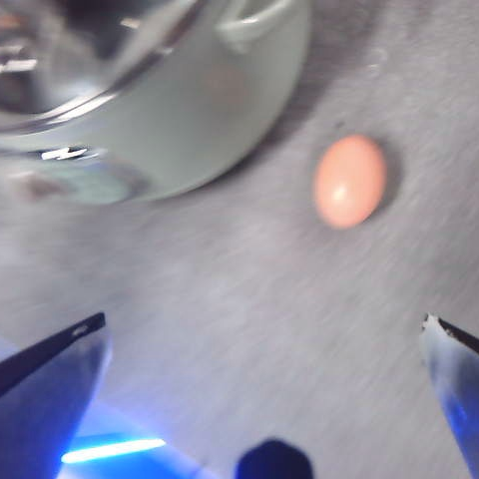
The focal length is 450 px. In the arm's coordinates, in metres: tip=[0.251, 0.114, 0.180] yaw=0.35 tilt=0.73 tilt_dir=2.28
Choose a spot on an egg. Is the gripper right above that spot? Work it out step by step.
Egg: pixel (349, 187)
Spot straight below the gripper: (343, 354)
Offset right in the picture ≈ 0.013 m
Offset up in the picture ≈ 0.096 m
Picture right, in the arm's axes = (cos(yaw), sin(yaw)) = (cos(0.35), sin(0.35)) = (0.939, 0.343)
Picture up, in the arm's axes = (-sin(yaw), cos(yaw)) = (-0.343, 0.939)
Move = offset right × picture right + offset up × picture up = 0.013 × (0.939, 0.343) + 0.096 × (-0.343, 0.939) = (-0.021, 0.095) m
Target = tip + move = (0.251, 0.114) + (-0.021, 0.095) = (0.230, 0.209) m
Length of the move = √((-0.021)² + 0.095²) = 0.097 m
Lined up (within 0.02 m)? 0.097 ≥ 0.02, so no
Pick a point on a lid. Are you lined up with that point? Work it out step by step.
Lid: pixel (30, 60)
Spot straight below the gripper: (343, 354)
Offset right in the picture ≈ -0.227 m
Offset up in the picture ≈ 0.220 m
Picture right, in the arm's axes = (cos(yaw), sin(yaw)) = (cos(0.35), sin(0.35)) = (0.939, 0.343)
Picture up, in the arm's axes = (-sin(yaw), cos(yaw)) = (-0.343, 0.939)
Move = offset right × picture right + offset up × picture up = -0.227 × (0.939, 0.343) + 0.220 × (-0.343, 0.939) = (-0.289, 0.129) m
Target = tip + move = (0.251, 0.114) + (-0.289, 0.129) = (-0.038, 0.243) m
Length of the move = √((-0.289)² + 0.129²) = 0.316 m
Lined up (within 0.02 m)? 0.316 ≥ 0.02, so no
